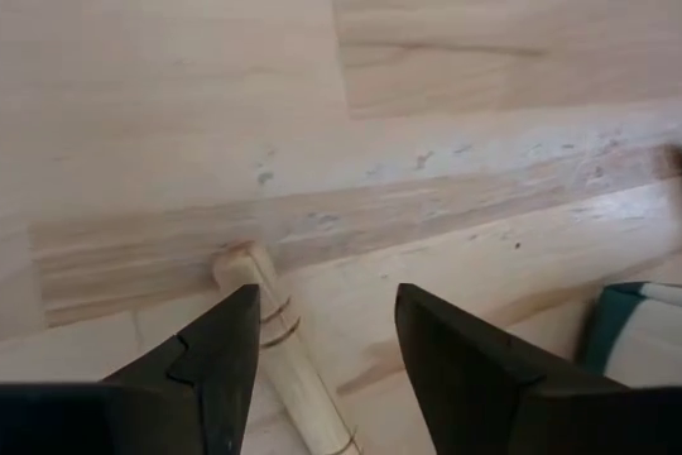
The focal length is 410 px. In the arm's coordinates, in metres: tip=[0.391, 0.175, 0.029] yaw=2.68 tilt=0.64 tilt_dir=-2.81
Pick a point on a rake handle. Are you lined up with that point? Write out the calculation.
Rake handle: pixel (282, 344)
Where the gripper would land, going straight down: (286, 293)
Error right in the picture ≈ -0.002 m
Error up in the picture ≈ -0.016 m
Picture right, in the arm's axes = (cos(yaw), sin(yaw)) = (cos(2.68), sin(2.68)) = (-0.895, 0.445)
Picture up, in the arm's axes = (-sin(yaw), cos(yaw)) = (-0.445, -0.895)
Move = error right × picture right + error up × picture up = -0.002 × (-0.895, 0.445) + (-0.016) × (-0.445, -0.895) = (0.009, 0.013) m
New position = tip + move = (0.391, 0.175) + (0.009, 0.013) = (0.400, 0.188) m
Length of the move = √(0.009² + 0.013²) = 0.016 m
Lined up (within 0.02 m)? 0.016 < 0.02, so yes
